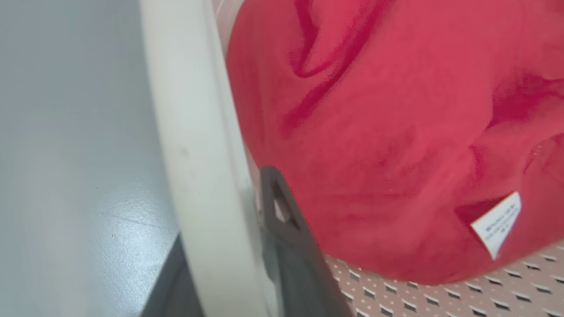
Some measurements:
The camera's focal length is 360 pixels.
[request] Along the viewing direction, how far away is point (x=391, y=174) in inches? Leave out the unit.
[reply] 5.9
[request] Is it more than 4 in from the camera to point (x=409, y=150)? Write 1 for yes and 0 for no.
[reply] 1
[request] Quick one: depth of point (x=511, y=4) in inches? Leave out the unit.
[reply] 5.9
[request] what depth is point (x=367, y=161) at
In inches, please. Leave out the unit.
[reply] 5.9
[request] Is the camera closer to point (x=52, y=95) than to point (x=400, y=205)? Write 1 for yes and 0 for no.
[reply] 0
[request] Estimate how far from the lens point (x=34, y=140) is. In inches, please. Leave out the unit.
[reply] 8.0
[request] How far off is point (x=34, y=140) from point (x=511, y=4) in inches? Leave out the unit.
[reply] 10.2
